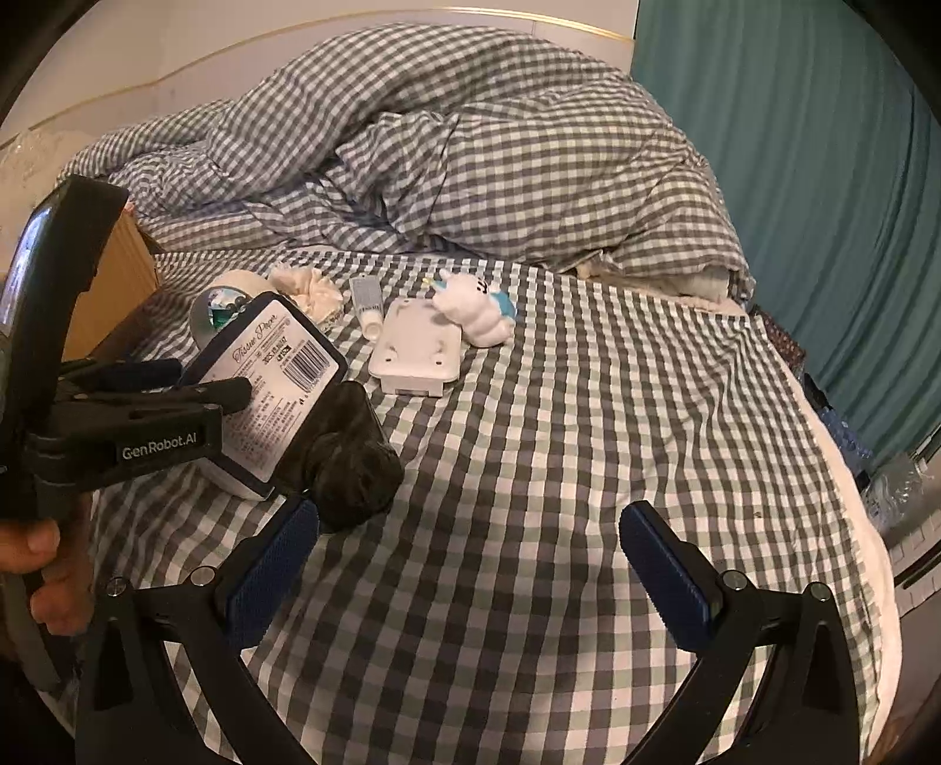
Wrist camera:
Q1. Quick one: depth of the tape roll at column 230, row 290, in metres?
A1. about 0.228 m

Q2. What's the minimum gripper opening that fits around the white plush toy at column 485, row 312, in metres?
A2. about 0.040 m

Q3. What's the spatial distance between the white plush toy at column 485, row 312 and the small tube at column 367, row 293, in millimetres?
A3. about 137 mm

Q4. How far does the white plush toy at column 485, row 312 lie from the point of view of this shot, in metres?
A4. about 0.271 m

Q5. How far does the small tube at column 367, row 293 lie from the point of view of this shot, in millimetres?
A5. about 339 mm

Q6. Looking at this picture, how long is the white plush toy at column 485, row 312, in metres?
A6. about 0.079 m

